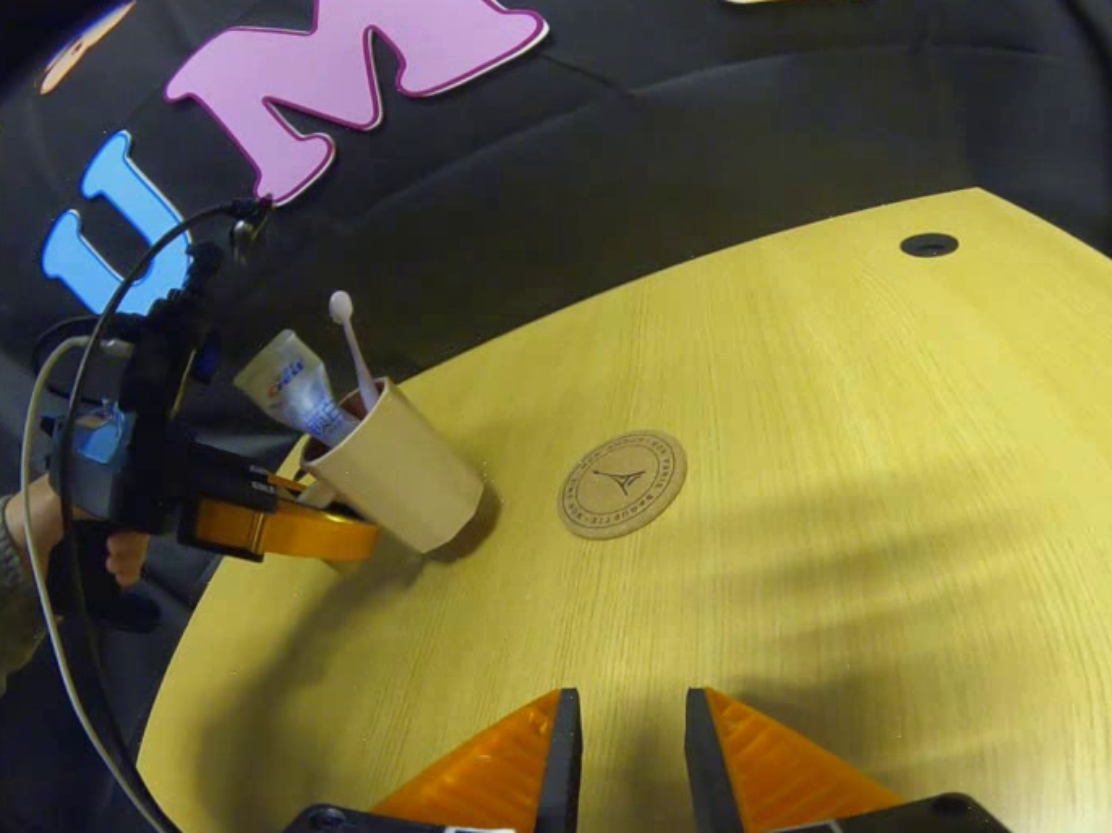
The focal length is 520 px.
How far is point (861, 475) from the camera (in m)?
0.252
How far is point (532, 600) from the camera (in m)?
0.300
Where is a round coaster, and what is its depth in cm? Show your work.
Pixel: (621, 486)
Endpoints: (560, 516), (682, 455)
Apparent size = sqrt((682 - 560)^2 + (516 - 455)^2) = 136 px
Real size: about 9.1 cm
Distance = focal length * real size / apparent size = 520 * 9.1 / 136 = 34.8 cm
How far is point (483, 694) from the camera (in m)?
0.263
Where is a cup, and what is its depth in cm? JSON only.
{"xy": [397, 470], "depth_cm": 27.7}
